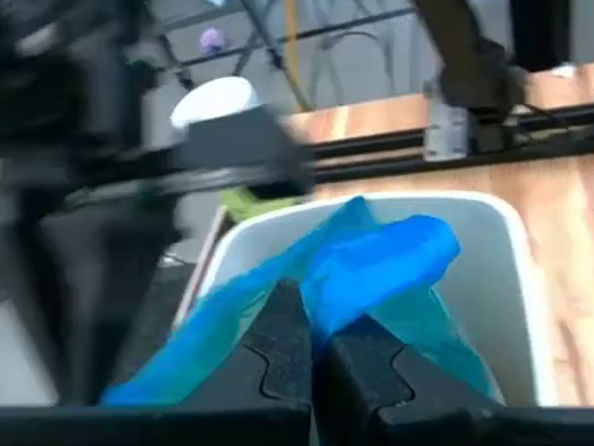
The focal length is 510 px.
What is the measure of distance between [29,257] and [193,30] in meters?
3.420

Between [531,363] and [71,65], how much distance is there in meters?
0.225

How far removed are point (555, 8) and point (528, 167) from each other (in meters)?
0.395

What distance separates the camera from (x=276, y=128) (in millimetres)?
157

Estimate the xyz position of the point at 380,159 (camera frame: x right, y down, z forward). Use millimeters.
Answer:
(120, -92, 752)

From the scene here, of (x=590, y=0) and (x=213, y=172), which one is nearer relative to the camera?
(x=213, y=172)

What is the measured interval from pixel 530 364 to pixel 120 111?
20.8 cm

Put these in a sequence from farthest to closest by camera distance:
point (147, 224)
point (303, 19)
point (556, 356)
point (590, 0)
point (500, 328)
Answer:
point (303, 19) > point (590, 0) > point (556, 356) > point (500, 328) > point (147, 224)

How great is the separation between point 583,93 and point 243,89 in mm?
462

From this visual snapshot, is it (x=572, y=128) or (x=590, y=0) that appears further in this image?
(x=590, y=0)

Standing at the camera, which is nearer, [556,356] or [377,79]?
[556,356]

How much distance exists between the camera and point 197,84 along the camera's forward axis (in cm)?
293.5

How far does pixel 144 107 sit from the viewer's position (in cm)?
18.9

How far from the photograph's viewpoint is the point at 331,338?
8.1 centimetres

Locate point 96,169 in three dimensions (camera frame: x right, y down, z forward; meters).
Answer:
(-0.073, -0.020, 0.182)

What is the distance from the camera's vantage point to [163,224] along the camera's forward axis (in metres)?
0.195

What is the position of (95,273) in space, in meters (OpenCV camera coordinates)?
(-0.071, 0.018, 0.175)

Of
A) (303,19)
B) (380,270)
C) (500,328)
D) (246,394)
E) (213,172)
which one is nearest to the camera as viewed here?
(246,394)

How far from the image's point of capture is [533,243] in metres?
0.587

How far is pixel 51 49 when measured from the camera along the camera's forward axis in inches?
6.39

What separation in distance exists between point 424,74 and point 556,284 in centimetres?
177.8

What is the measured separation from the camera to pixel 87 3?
0.574ft

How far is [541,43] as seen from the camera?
917 millimetres
